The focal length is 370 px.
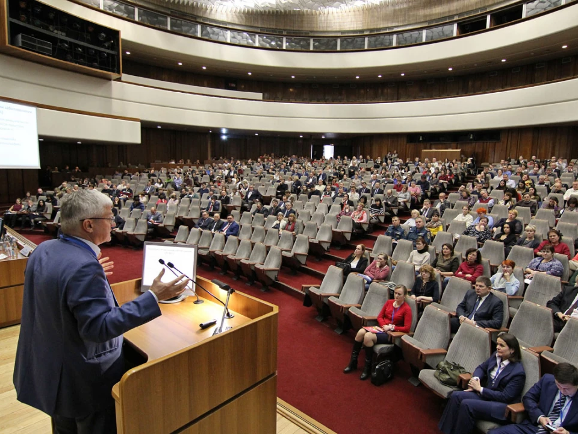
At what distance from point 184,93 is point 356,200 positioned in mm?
9523

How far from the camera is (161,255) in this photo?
2192 millimetres

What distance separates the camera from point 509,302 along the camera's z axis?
3650 millimetres

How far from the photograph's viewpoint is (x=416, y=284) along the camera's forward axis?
4.03 m

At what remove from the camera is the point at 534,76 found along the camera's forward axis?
1290cm

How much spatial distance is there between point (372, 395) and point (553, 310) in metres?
1.83

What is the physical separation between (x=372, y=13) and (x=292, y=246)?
14319mm

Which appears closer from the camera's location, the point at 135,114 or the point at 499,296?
the point at 499,296

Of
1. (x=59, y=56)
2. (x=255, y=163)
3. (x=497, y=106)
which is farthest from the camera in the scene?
(x=255, y=163)

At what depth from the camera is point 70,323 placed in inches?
49.3

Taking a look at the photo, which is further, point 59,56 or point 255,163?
point 255,163

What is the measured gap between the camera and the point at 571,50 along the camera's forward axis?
11.6 metres

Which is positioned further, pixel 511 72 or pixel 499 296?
pixel 511 72

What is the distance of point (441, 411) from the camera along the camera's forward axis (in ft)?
9.29

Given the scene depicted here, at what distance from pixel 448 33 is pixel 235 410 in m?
15.2

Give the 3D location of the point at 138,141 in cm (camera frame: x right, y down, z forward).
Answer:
(-506, -253, 1262)

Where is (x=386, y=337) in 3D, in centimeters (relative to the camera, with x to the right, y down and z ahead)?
(87, 107, 329)

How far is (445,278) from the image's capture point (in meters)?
4.09

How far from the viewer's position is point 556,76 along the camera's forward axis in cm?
1230

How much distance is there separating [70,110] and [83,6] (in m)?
3.46

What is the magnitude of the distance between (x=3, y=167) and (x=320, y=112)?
1257 centimetres

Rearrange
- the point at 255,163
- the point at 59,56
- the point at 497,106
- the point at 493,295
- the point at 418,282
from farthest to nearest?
the point at 255,163, the point at 497,106, the point at 59,56, the point at 418,282, the point at 493,295

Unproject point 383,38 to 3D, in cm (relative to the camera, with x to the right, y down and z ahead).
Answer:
(380, -712, 1479)
